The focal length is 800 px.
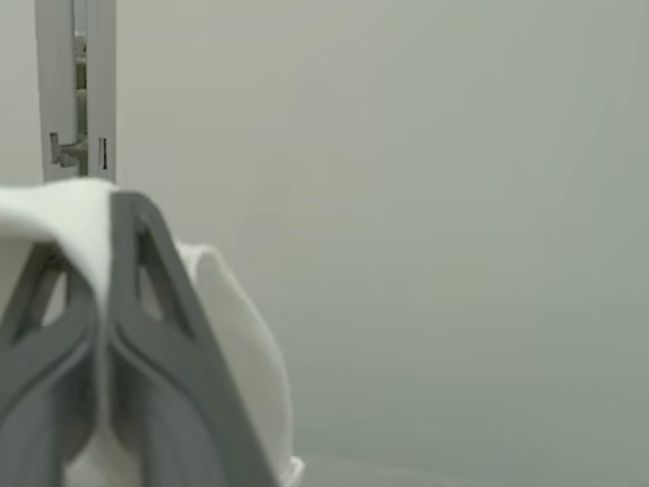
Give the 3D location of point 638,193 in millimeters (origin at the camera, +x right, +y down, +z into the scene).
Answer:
(269, -49, 829)

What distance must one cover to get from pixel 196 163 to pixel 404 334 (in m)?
0.273

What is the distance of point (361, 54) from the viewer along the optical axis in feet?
2.504

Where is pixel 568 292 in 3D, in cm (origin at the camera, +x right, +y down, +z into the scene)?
(22.0, 4.3, 87.2)

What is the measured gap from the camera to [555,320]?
0.885m

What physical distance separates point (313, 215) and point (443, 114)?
15.3 centimetres

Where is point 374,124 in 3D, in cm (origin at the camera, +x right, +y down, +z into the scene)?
(4.5, -11.1, 79.3)

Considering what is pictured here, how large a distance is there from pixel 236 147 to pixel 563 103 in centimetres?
28.7

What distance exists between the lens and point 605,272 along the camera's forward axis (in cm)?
86.2

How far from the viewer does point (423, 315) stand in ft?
2.888

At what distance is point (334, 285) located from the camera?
2.843 feet

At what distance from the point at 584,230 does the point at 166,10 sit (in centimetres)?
43.5

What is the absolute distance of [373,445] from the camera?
946 mm

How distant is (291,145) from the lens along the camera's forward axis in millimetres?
799

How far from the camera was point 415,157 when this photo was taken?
2.651ft

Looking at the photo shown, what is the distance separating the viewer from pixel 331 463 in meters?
0.638
